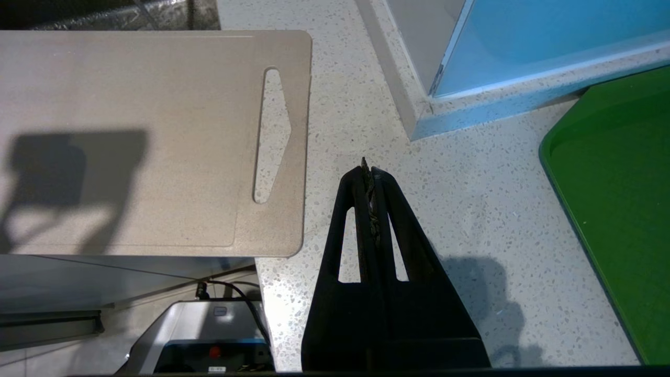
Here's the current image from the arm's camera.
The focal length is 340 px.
What's the z-distance of the surface at (311, 148) from the camera?
Approx. 34.0 centimeters

Give me the depth of the surface at (509, 101).
Approx. 31.3 centimeters

What is the depth value of the green tray at (623, 209)?
Approx. 31.0 centimeters

Identify whichever of the surface at (341, 150) and the surface at (538, 348) lies farther from the camera.
The surface at (341, 150)

